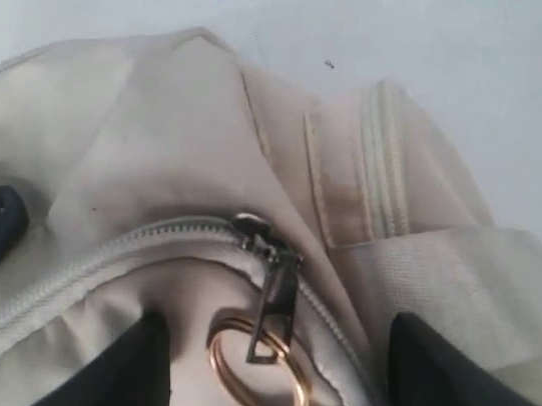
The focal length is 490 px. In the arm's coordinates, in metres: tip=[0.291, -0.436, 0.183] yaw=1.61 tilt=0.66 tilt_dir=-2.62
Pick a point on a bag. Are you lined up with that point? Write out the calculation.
Bag: pixel (234, 229)
Where the gripper would land if it went straight down: (278, 348)
Offset right in the picture ≈ -0.006 m
Offset up in the picture ≈ 0.027 m
Picture right, in the arm's axes = (cos(yaw), sin(yaw)) = (cos(1.61), sin(1.61)) = (-0.039, 0.999)
Picture up, in the arm's axes = (-sin(yaw), cos(yaw)) = (-0.999, -0.039)
Move = offset right * picture right + offset up * picture up = -0.006 * (-0.039, 0.999) + 0.027 * (-0.999, -0.039) = (-0.027, -0.007) m
Goal = tip + move = (0.291, -0.436) + (-0.027, -0.007) = (0.264, -0.443) m
Length of the move = sqrt((-0.027)^2 + (-0.007)^2) = 0.028 m
Lined up (within 0.02 m)? 0.028 >= 0.02, so no
